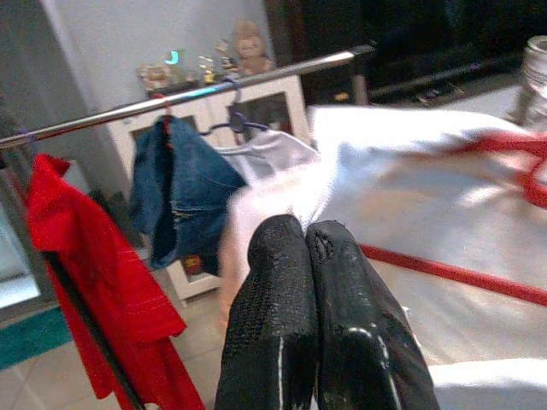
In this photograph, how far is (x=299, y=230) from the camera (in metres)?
0.085

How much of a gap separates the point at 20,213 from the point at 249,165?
0.429 meters

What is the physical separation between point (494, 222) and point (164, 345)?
675mm

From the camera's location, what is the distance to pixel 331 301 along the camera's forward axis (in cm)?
6.2

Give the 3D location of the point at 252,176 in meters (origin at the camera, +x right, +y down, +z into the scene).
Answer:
(-0.050, -0.064, 0.724)

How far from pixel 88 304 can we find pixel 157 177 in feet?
1.033

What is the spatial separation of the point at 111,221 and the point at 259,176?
29.1cm

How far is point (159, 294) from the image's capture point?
60.3 centimetres

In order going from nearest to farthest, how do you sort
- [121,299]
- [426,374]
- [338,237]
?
[426,374], [338,237], [121,299]

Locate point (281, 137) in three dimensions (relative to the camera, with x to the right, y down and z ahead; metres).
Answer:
(0.009, -0.133, 0.661)

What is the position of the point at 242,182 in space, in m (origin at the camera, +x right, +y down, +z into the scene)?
(-0.061, -0.044, 0.622)

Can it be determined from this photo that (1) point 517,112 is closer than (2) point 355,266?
No

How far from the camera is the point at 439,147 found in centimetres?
12.6

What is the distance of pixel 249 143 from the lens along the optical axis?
27.40 inches

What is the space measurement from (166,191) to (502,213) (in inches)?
23.11

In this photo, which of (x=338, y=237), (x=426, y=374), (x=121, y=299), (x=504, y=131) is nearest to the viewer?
(x=426, y=374)

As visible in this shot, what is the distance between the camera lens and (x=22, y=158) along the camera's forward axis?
634 mm

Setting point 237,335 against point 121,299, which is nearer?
point 237,335

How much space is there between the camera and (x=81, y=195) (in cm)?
58.8

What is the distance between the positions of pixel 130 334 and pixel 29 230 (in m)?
0.255

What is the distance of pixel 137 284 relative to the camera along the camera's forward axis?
1.904 feet

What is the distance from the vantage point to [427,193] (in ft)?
0.457

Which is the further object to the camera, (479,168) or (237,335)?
(479,168)
